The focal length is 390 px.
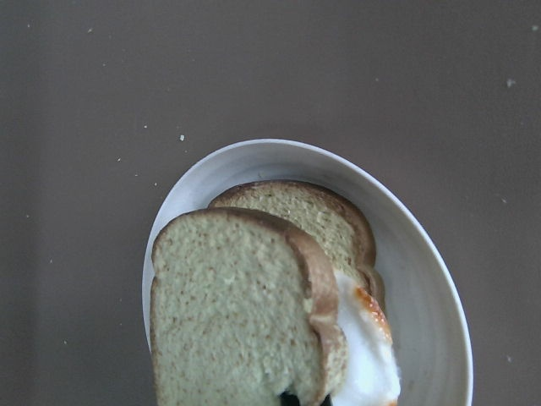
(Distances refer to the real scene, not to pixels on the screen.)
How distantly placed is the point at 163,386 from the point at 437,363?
0.450ft

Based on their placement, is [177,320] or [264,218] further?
[177,320]

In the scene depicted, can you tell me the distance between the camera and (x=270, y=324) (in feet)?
0.511

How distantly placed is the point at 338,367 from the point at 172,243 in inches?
3.79

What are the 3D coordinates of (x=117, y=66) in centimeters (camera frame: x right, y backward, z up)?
(-11.6, -29.5, 10.2)

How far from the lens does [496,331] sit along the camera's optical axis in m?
0.165

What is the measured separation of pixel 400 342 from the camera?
0.601ft

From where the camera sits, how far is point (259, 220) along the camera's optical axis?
158 mm

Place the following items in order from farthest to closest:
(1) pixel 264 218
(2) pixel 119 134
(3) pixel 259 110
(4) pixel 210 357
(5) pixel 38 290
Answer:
1. (5) pixel 38 290
2. (2) pixel 119 134
3. (3) pixel 259 110
4. (4) pixel 210 357
5. (1) pixel 264 218

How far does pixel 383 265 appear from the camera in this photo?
7.26 inches

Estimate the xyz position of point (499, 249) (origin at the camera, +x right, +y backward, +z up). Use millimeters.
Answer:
(95, -163, -20)

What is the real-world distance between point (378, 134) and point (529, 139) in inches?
2.42

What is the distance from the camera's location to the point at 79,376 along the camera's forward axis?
1.175ft

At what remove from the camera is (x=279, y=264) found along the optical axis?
5.95 inches

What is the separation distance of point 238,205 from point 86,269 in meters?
0.201

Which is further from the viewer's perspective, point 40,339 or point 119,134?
point 40,339

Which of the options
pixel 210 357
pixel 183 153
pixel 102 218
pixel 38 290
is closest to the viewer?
pixel 210 357

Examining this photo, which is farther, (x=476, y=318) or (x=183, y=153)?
(x=183, y=153)

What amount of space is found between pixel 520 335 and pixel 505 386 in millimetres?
24

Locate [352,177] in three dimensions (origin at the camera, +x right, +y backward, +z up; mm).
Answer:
(36, -174, 11)

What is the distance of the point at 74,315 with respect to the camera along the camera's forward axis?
0.354 metres

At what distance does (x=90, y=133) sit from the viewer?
0.321m

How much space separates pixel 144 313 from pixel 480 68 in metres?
0.249
